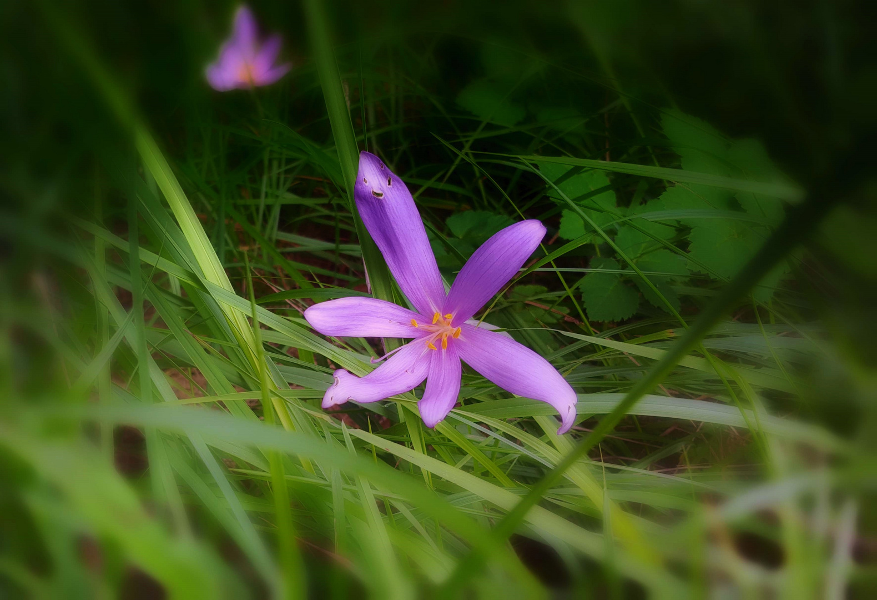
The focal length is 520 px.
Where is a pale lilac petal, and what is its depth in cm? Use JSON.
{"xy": [398, 233], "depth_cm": 13.0}
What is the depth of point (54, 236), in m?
0.14
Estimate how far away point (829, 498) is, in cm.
10.7
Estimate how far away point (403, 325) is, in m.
0.14
